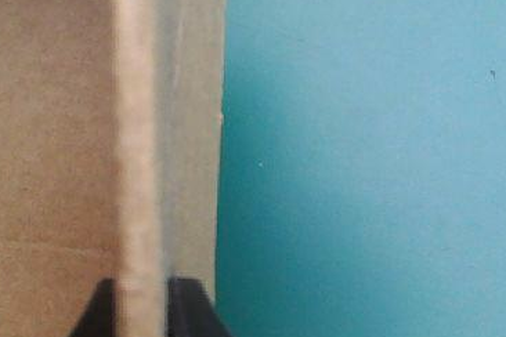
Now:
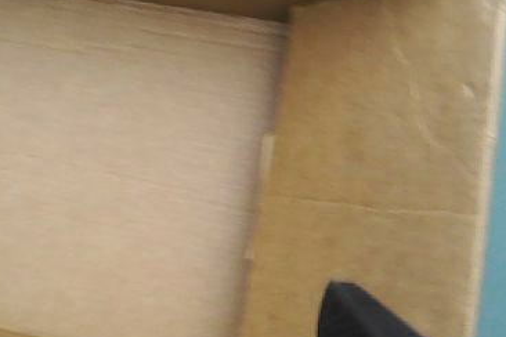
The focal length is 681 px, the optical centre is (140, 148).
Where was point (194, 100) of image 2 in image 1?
out of view
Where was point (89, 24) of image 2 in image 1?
out of view
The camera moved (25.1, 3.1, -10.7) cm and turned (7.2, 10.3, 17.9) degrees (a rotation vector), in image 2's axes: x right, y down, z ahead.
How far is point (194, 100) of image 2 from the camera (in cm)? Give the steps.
Same point in image 1: out of view, so can't triangulate
Depth ≈ 34.9 cm
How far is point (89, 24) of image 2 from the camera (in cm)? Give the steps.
Same point in image 1: out of view, so can't triangulate
Depth ≈ 36.2 cm
